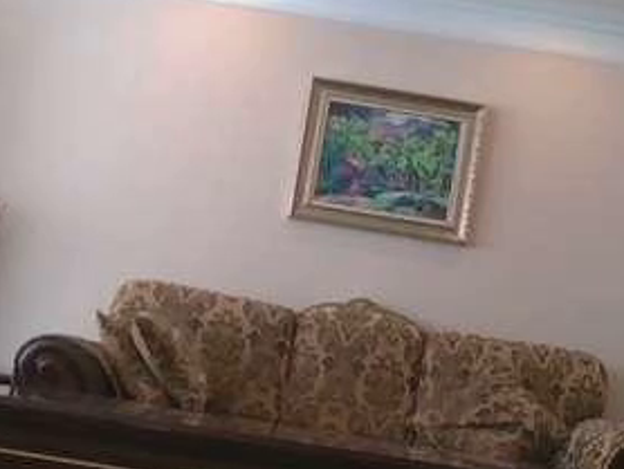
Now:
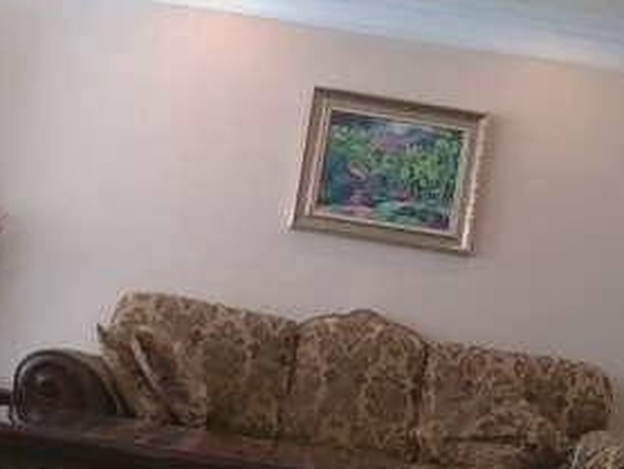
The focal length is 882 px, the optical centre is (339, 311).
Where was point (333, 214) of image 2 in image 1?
[331, 204]
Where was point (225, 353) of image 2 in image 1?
[224, 341]
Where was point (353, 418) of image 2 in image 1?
[351, 405]
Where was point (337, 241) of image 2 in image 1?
[336, 230]
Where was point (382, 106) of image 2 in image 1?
[380, 97]
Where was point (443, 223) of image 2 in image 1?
[440, 213]
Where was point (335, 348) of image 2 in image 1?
[333, 336]
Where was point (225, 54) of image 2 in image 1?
[224, 45]
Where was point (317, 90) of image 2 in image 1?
[316, 81]
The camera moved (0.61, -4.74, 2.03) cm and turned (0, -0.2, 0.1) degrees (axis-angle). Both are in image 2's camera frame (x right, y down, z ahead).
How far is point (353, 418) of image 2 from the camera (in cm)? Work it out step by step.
In image 1: (351, 405)
Lens distortion: small
With the camera's turn undone = (351, 405) rotated by (0, 0.2, -0.1) degrees = (354, 405)
Shift in y = 405 - 418 = -13 px
Pixels from centre = 405 - 311 = 94 px
Depth = (focal length × move down - pixels from centre × move ahead) / shift = (882 × (-4.74) - 94 × 2.03) / (-13) = (-4180.68 - 190.82) / (-13) = -4371.5 / (-13) = 336.3 cm
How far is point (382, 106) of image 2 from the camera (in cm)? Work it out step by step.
In image 1: (380, 97)
Lens distortion: small
With the camera's turn undone = (380, 97) rotated by (0, 0.2, -0.1) degrees = (383, 97)
Shift in y = 97 - 106 = -9 px, too small to triangulate
Depth by eye ≈ 387.8 cm
